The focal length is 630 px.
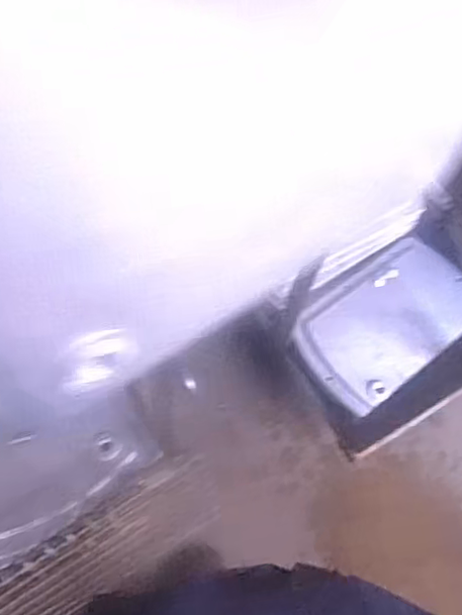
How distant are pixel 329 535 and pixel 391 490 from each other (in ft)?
0.53

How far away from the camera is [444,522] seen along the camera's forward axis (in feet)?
4.24

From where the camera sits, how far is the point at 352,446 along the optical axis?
1.20 metres

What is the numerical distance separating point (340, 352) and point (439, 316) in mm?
219

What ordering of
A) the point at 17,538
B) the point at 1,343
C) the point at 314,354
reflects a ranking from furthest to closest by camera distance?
the point at 314,354 → the point at 17,538 → the point at 1,343

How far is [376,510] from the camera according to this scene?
1.31 metres

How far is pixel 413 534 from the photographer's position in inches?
51.07

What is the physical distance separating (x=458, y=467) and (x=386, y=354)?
301 millimetres

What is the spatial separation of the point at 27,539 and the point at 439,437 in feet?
2.78

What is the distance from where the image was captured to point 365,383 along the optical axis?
1.20 meters

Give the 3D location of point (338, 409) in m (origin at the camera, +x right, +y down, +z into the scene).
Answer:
(0.203, 0.194, 1.195)

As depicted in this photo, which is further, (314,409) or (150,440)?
(314,409)

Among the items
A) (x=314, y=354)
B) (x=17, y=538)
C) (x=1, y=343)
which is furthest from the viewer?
(x=314, y=354)

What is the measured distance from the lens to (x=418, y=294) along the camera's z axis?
1252 mm

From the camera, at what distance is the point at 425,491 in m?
1.30

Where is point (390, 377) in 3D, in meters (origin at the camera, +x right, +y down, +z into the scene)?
(0.304, 0.133, 1.196)

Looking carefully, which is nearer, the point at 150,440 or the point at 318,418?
the point at 150,440

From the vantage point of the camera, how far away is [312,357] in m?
1.21

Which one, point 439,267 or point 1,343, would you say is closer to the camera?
point 1,343

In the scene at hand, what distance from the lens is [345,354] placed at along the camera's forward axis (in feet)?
3.97

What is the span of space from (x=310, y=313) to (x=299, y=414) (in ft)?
0.76

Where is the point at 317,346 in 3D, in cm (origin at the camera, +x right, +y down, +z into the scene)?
(16.7, 7.6, 120.9)

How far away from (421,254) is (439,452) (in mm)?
411
